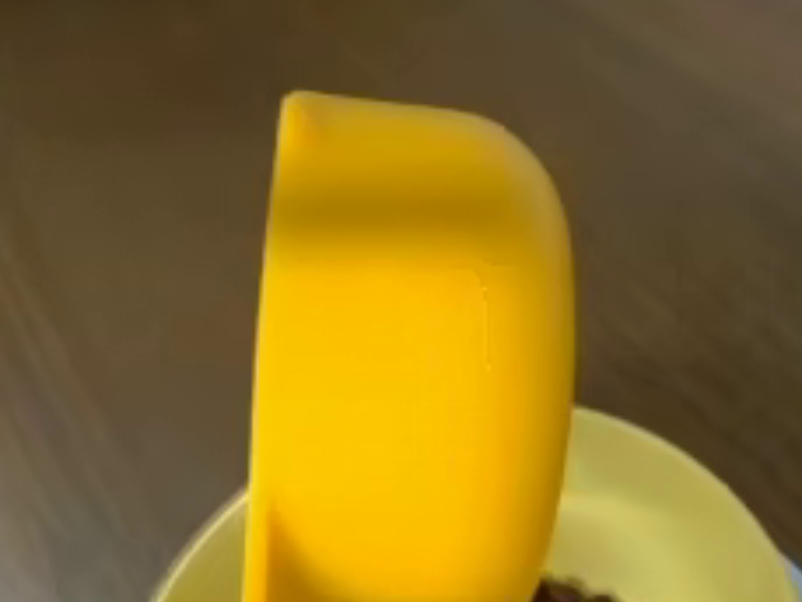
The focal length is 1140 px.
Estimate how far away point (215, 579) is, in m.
0.233
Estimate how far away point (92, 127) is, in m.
0.530
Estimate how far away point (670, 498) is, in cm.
21.0
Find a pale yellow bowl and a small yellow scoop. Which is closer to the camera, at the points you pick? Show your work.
Pale yellow bowl: pixel (656, 540), depth ≈ 22.0 cm
Small yellow scoop: pixel (415, 313), depth ≈ 10.3 cm
Depths: 10.3 < 22.0
Closer: small yellow scoop
